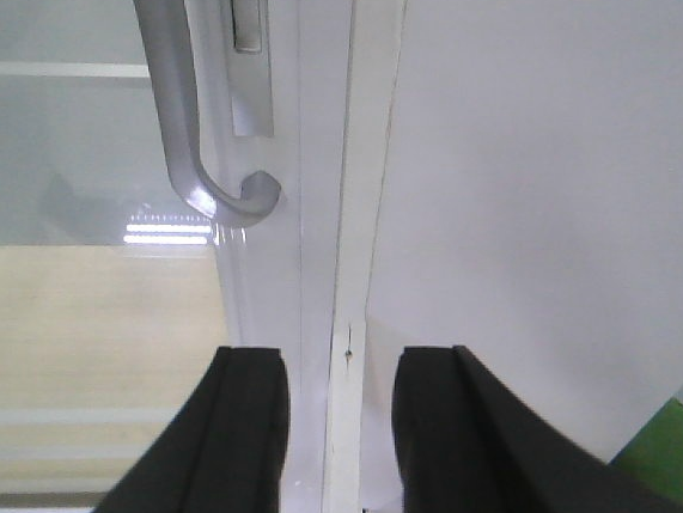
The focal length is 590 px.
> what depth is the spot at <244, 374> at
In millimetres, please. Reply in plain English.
The spot at <244, 374> sits about 101 mm away.
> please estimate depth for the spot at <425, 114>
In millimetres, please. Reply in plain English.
406 mm from the camera.
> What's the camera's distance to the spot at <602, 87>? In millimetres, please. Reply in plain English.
That's 396 mm.
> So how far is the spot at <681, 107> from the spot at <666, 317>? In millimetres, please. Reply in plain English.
Estimated: 259 mm.
